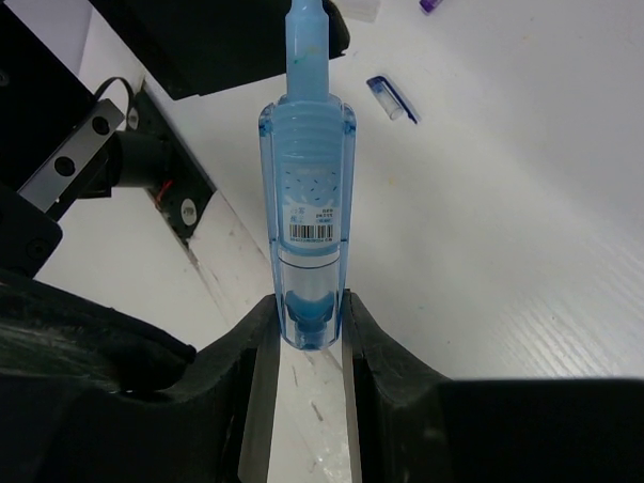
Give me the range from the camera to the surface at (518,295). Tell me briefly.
0.243 m.

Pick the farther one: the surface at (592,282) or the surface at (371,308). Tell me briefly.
It's the surface at (371,308).

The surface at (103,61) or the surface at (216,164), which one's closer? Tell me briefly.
The surface at (216,164), by the look of it.

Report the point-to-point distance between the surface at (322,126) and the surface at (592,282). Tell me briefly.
Looks like 0.184 m.

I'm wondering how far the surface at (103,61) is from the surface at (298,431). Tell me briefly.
approx 0.557 m

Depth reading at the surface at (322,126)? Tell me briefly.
The depth is 0.113 m.

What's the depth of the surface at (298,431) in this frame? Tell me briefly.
0.383 m.

